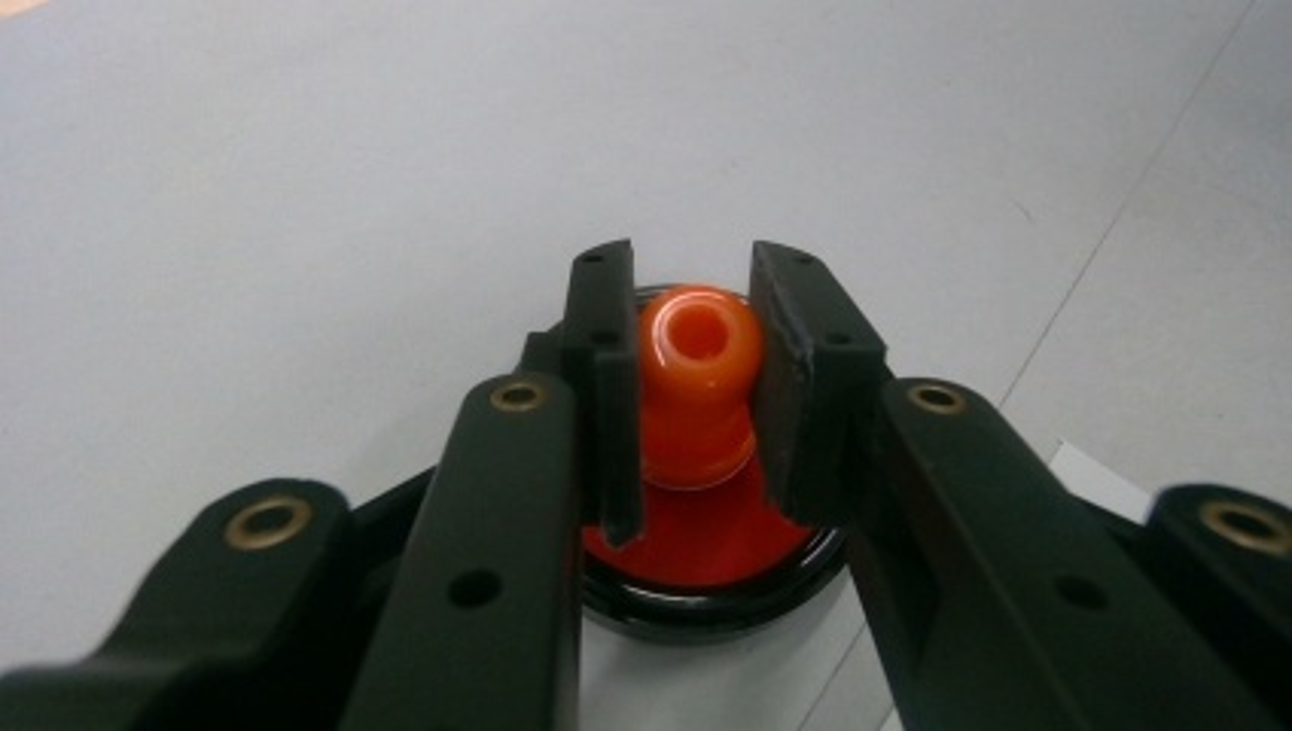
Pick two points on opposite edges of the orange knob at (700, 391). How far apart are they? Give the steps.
Real size ≈ 3.1 cm
Edge pixels: (700, 287), (700, 485)
Size in pixels = 485 - 287 = 198 px
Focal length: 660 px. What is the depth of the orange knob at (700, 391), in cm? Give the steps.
Distance from the camera = focal length × real size / size in pixels = 660 × 3.1 / 198 = 10.3 cm
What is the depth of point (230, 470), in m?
0.123
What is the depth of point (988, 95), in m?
0.198
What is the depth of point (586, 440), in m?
0.077
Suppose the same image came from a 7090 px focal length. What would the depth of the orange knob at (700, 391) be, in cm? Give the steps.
Distance from the camera = focal length × real size / size in pixels = 7090 × 3.1 / 198 = 111.0 cm
